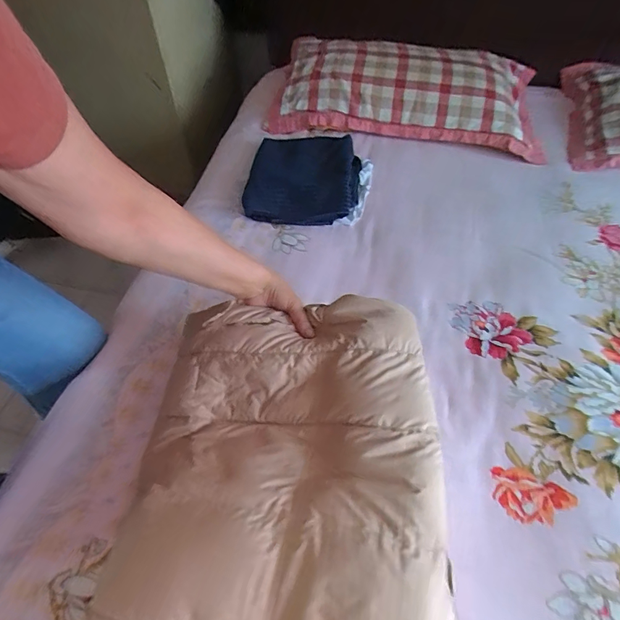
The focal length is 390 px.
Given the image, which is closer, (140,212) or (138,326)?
(140,212)

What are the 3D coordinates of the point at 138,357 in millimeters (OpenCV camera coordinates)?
(-293, 81, 669)

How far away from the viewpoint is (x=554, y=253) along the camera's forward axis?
2.693 feet

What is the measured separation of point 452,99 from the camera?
1030mm

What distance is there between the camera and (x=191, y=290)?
2.612 ft

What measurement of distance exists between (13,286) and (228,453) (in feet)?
1.336

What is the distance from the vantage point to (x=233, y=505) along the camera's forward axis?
0.435 metres

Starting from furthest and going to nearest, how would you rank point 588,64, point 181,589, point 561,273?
point 588,64
point 561,273
point 181,589

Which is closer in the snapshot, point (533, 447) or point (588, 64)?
point (533, 447)

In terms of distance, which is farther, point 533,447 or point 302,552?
point 533,447

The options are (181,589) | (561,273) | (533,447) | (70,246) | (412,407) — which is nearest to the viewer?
(181,589)

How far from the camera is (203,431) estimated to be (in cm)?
51.9

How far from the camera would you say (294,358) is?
20.95 inches

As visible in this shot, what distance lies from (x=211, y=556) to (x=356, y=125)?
1000 millimetres

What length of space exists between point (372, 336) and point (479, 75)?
3.063 ft

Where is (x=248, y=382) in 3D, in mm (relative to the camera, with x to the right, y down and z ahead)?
(-84, 99, 537)

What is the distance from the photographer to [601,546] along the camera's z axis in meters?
0.494

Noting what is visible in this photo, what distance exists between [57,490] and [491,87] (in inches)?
48.98

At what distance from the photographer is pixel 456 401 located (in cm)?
63.6

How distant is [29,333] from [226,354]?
0.306 meters

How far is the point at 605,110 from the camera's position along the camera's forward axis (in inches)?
40.67

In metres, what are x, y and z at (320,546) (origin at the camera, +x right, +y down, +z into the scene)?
(0.010, 0.241, 0.401)

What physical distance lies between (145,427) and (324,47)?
111.2 centimetres
